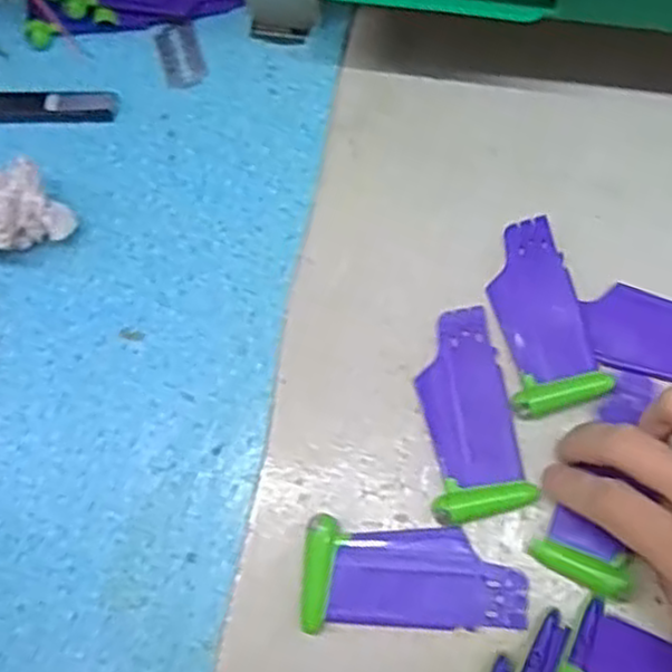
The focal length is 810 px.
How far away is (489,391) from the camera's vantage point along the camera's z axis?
35.9 cm

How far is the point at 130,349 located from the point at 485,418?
16.6 cm

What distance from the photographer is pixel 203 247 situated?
40.5cm

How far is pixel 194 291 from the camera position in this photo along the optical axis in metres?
0.40

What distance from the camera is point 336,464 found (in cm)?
36.5

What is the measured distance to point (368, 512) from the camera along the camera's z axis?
357 mm

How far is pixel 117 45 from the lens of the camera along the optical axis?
444 mm

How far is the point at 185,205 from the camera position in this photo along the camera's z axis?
412 mm

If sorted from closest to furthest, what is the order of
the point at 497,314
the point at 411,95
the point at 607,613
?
the point at 607,613 < the point at 497,314 < the point at 411,95

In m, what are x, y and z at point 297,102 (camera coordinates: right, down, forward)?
(-0.019, -0.121, 0.417)

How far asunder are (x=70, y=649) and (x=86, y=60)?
286mm

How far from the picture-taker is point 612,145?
379mm

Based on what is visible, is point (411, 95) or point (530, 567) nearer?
point (530, 567)

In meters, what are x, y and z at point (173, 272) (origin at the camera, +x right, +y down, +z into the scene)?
(-0.076, -0.031, 0.403)

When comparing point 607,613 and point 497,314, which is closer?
point 607,613

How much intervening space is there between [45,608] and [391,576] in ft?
0.47

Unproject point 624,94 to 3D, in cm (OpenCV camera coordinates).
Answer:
(14.5, -12.2, 38.6)

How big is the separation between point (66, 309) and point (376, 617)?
0.20m

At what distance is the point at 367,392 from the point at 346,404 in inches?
0.42

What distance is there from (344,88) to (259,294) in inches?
4.59

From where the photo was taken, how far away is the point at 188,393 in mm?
385

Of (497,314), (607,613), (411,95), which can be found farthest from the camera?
(411,95)
